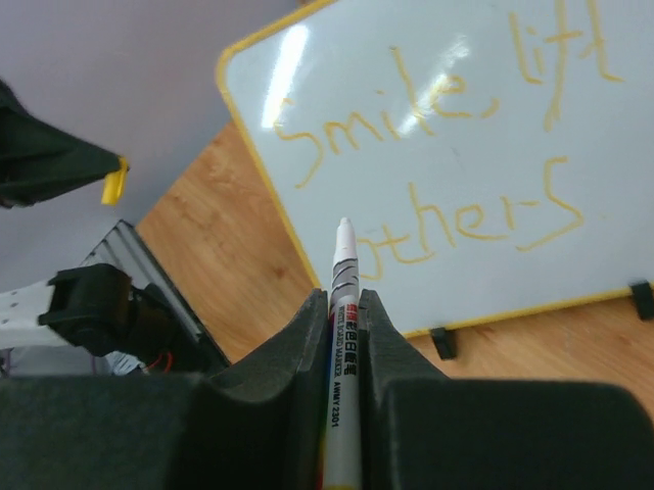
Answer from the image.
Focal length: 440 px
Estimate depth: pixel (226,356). 0.535 m
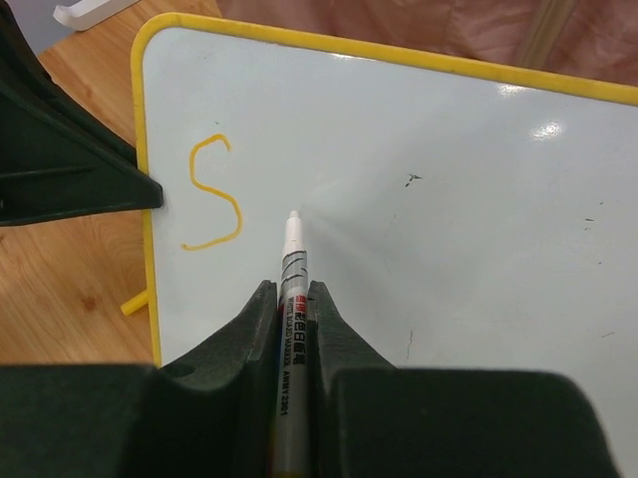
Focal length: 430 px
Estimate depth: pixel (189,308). 0.255 m
